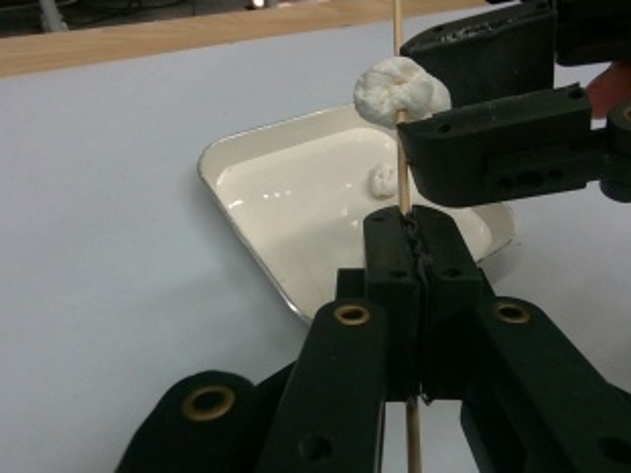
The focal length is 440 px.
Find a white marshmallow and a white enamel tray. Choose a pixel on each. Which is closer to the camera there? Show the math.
White marshmallow: pixel (398, 90), depth ≈ 11.3 cm
White enamel tray: pixel (293, 234), depth ≈ 25.0 cm
Depths: 11.3 < 25.0
Closer to the camera: white marshmallow
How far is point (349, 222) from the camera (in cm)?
26.2
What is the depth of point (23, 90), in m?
0.297
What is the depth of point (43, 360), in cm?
18.4
